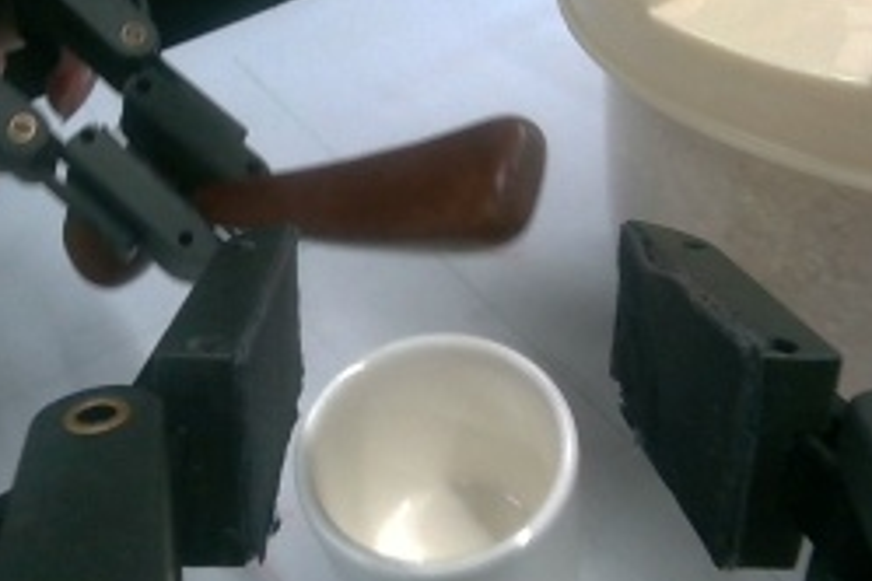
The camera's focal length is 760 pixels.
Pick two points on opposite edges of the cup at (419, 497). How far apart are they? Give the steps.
Real span ≈ 5.7 cm
Edges: (302, 497), (572, 497)
Apparent span = 572 − 302 = 270 px
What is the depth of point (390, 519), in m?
0.216
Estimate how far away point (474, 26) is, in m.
0.471
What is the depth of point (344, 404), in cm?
18.7
